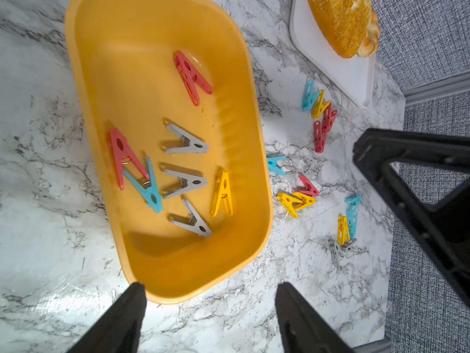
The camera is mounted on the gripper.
[INFO] L/R of the storage box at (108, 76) w.r.t. gripper: left
[INFO] L/R of the clothespins w.r.t. gripper: left
[INFO] Vertical gripper aim correction toward the storage box (wrist cam): up
[INFO] the storage box depth value: 0.190 meters
[INFO] Wrist image vertical direction from the gripper axis for the clothespins: up
